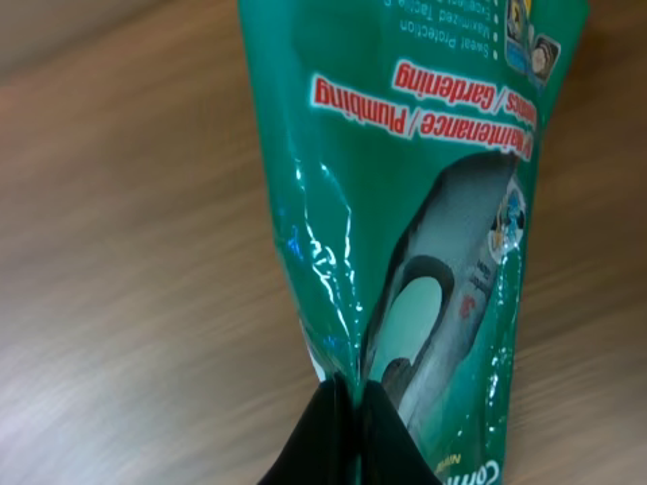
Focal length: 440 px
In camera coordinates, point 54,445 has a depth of twenty-two centimetres.
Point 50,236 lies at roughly twenty-three centimetres from the camera.
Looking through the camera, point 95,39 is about twenty-four centimetres away.
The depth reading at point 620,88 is twenty-two centimetres.
